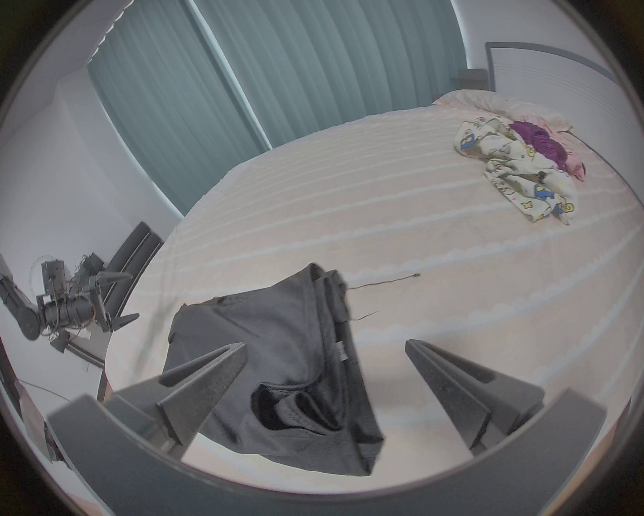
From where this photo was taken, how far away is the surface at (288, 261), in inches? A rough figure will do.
~10 inches

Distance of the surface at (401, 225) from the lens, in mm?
~234 millimeters

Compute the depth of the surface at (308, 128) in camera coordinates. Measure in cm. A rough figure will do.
~118 centimeters

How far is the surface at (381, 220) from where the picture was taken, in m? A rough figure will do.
~0.26 meters

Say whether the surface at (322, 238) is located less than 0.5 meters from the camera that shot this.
yes

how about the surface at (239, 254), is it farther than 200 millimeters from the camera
yes

